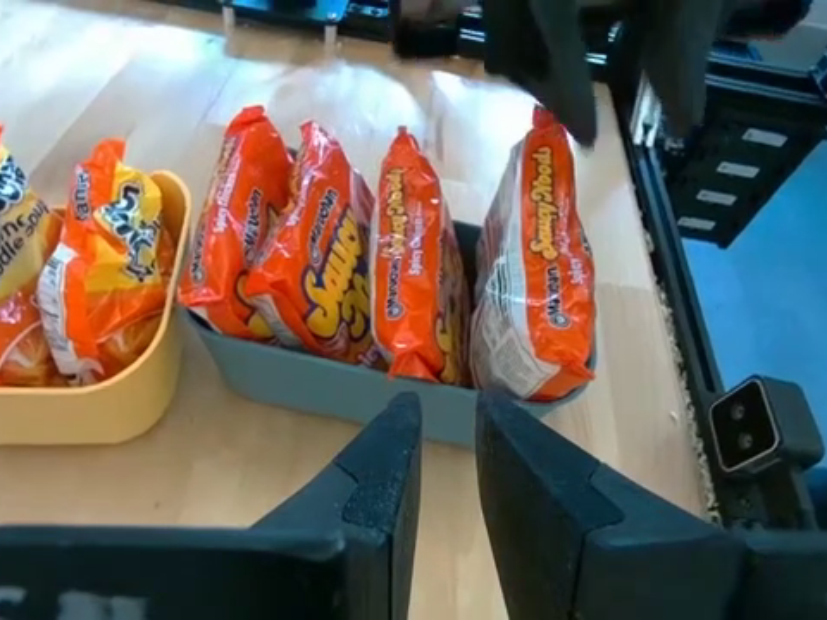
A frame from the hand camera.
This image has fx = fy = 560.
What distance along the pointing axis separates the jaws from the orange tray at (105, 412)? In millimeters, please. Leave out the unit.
123
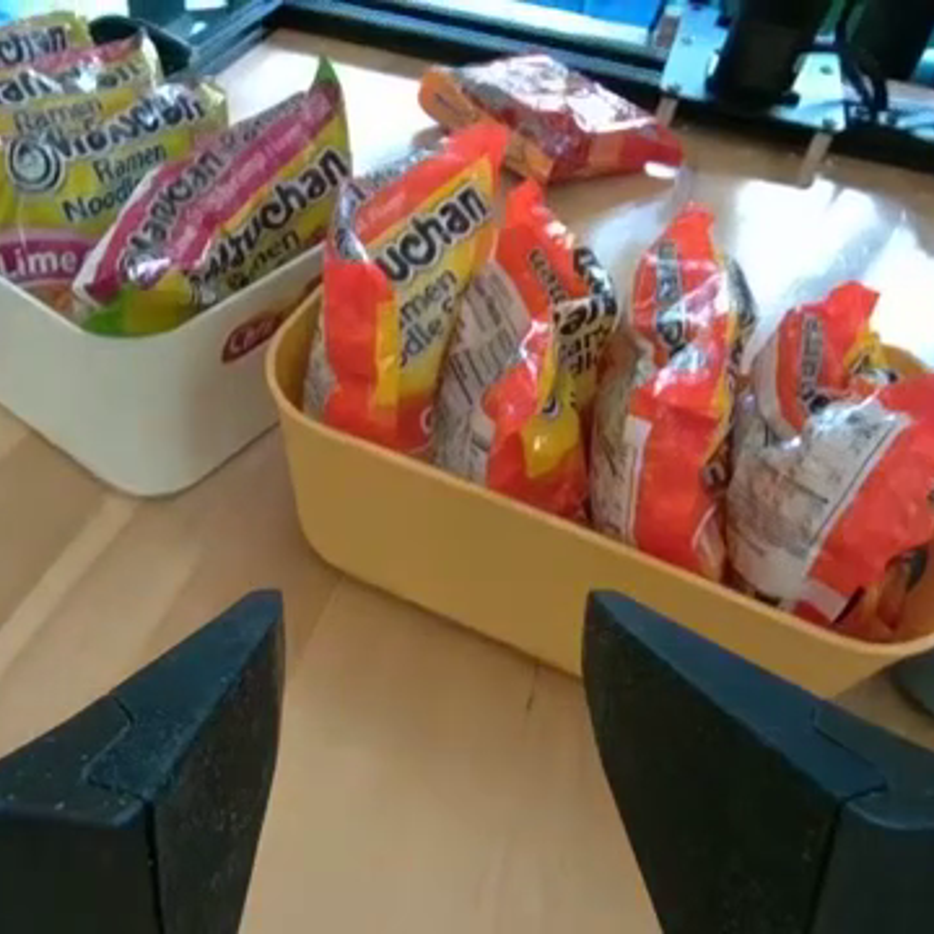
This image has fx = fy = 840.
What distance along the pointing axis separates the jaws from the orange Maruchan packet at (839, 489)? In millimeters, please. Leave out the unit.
102
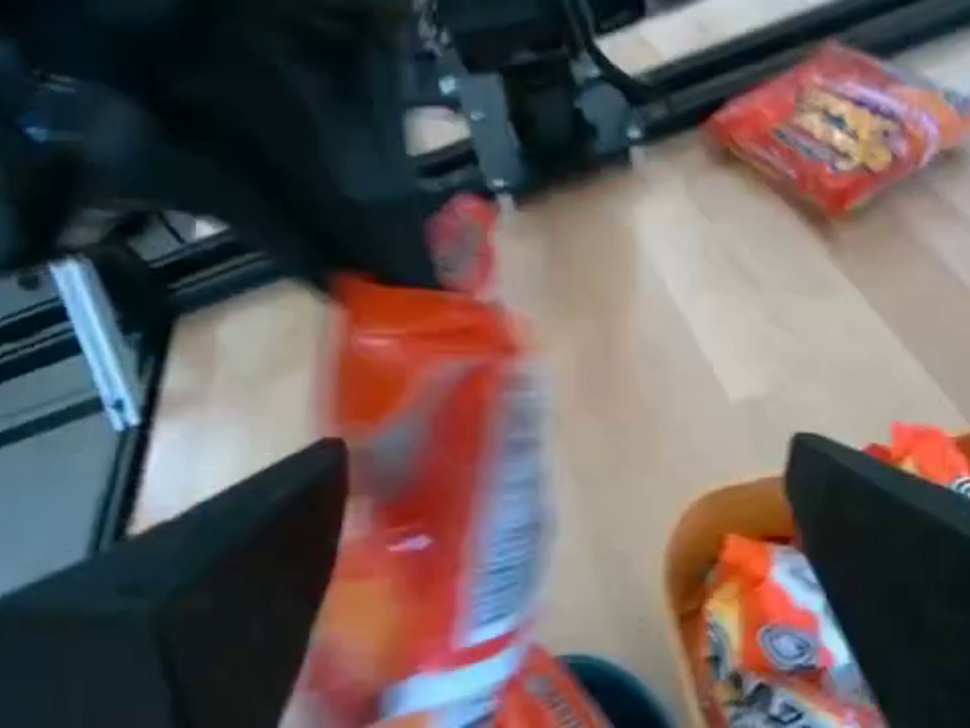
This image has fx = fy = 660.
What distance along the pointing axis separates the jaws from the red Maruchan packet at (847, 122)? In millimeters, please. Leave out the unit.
353
